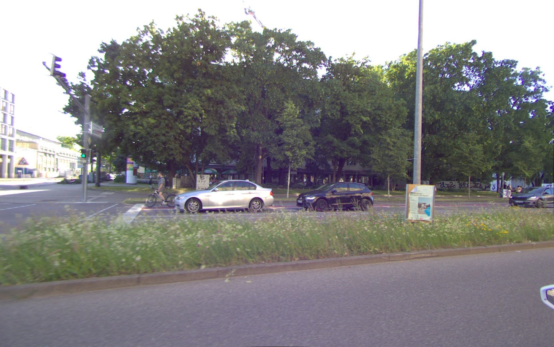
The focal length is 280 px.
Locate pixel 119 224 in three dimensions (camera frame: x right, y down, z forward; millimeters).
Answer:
(-3122, 909, 5536)

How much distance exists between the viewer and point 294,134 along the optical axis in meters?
23.1

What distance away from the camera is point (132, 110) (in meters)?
22.6

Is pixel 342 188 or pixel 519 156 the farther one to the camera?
pixel 519 156

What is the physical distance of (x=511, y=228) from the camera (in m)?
7.13

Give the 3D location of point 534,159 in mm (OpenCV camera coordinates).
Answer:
(35230, -2133, 39126)

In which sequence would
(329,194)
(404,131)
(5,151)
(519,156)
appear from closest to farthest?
(329,194)
(404,131)
(519,156)
(5,151)

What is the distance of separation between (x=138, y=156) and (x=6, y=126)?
78.3m

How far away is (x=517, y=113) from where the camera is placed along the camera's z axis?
40103mm

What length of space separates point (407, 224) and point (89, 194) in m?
21.5

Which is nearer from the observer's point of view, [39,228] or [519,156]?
[39,228]

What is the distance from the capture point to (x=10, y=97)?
78171mm

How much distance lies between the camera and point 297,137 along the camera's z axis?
71.9ft

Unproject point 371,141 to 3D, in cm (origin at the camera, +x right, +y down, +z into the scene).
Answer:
(915, -324, 2801)

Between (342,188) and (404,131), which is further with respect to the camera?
(404,131)

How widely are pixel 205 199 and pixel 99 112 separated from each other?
52.1 feet

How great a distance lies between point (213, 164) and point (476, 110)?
153 ft

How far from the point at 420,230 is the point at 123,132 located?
2144cm

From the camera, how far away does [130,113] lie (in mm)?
22876

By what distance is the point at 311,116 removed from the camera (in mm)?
23981

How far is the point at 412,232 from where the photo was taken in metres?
5.92

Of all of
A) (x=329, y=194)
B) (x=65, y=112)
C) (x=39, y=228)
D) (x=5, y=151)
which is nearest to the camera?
(x=39, y=228)

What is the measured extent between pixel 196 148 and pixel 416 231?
22000 millimetres
